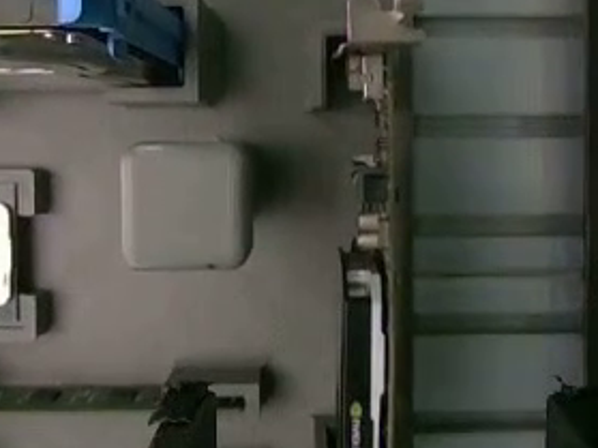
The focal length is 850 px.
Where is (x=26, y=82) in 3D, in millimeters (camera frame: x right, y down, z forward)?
(-88, -46, 273)

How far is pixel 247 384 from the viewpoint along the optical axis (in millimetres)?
313

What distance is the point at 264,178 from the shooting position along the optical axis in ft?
1.083

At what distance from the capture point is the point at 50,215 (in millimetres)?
332

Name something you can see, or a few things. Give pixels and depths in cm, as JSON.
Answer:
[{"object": "gpu", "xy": [363, 371], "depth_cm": 26.0}]

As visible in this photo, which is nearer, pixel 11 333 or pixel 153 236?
pixel 153 236

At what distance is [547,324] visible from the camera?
0.336 m

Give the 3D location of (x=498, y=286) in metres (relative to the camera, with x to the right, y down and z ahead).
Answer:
(0.080, 0.024, 0.336)

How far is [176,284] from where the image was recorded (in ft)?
1.097

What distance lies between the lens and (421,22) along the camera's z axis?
327 millimetres

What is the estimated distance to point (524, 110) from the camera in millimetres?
328

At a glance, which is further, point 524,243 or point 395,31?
point 524,243

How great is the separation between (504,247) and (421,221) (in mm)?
35

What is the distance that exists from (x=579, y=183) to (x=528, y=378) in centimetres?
8.1

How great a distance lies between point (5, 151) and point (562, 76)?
0.220 meters

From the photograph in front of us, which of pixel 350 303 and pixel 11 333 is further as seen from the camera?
pixel 11 333

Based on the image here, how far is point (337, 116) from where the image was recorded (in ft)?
1.073

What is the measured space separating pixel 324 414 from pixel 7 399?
0.120 meters
